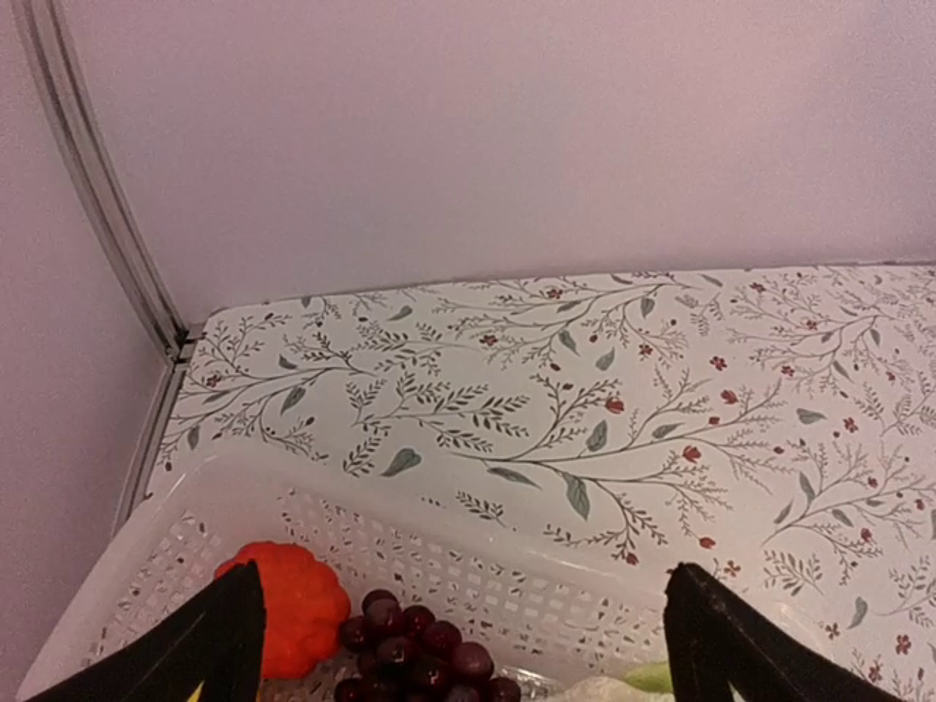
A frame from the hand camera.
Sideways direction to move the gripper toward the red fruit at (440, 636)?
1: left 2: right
1
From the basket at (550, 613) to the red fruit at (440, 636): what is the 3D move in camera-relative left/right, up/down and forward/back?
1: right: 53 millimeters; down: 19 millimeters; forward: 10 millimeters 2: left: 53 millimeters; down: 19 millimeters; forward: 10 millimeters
2
